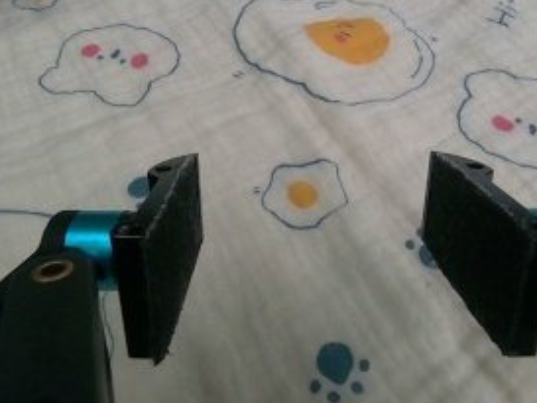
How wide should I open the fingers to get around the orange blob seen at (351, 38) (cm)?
roughly 3.5 centimetres
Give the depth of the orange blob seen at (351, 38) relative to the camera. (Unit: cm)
roughly 19.5 centimetres
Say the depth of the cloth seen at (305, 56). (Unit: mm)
roughly 189 millimetres
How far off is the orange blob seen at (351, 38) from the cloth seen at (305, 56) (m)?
roughly 0.024 metres
